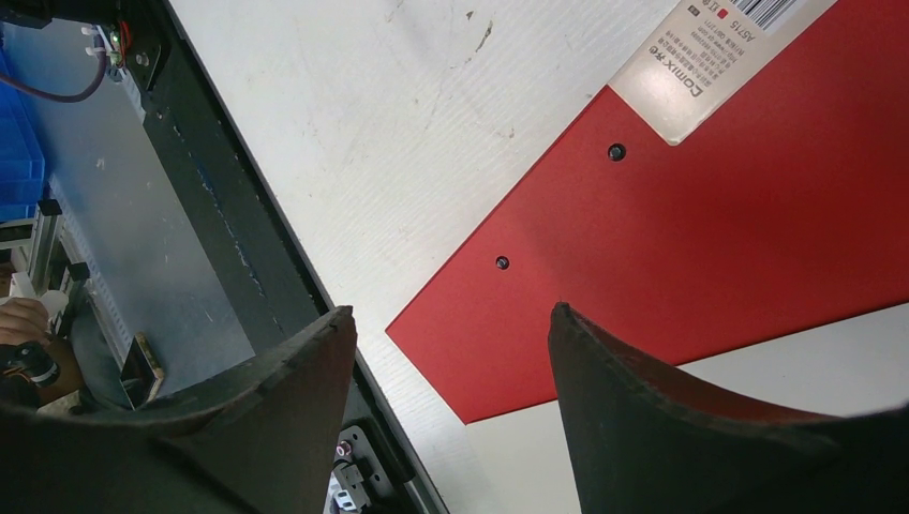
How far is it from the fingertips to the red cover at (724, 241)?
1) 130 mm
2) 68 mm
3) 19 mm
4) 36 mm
1
